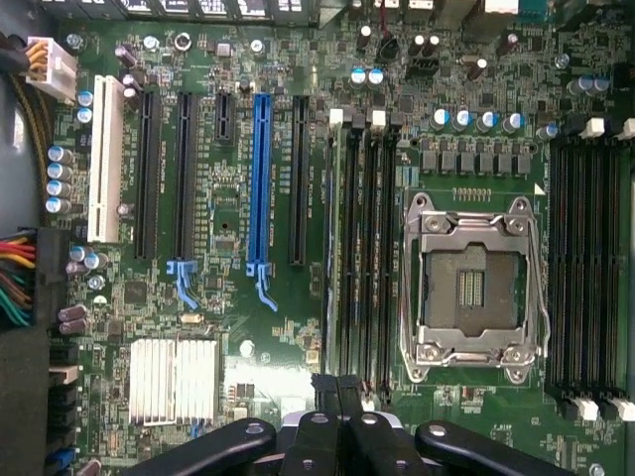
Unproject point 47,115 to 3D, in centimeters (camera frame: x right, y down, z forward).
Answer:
(-14.3, -6.8, 20.5)

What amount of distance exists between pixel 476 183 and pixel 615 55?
0.362 ft

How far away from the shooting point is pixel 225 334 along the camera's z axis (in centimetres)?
21.2

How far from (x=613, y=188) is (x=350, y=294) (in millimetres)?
158

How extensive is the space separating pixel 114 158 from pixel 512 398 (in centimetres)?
25.2

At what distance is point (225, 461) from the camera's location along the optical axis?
8.2 cm

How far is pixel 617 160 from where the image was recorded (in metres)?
0.21

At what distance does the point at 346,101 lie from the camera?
21.6cm

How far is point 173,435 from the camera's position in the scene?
21.0 cm

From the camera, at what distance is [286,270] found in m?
0.21

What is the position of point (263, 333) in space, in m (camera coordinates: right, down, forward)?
(-0.029, 0.050, 0.212)

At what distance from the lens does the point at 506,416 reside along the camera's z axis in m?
0.21

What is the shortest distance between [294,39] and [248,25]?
0.03 m

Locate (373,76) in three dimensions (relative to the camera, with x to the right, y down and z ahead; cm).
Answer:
(3.0, -8.8, 20.7)

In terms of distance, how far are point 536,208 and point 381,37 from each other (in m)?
0.13

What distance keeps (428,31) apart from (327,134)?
0.08 m

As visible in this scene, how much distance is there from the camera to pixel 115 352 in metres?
0.21

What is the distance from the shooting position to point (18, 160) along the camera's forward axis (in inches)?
7.75
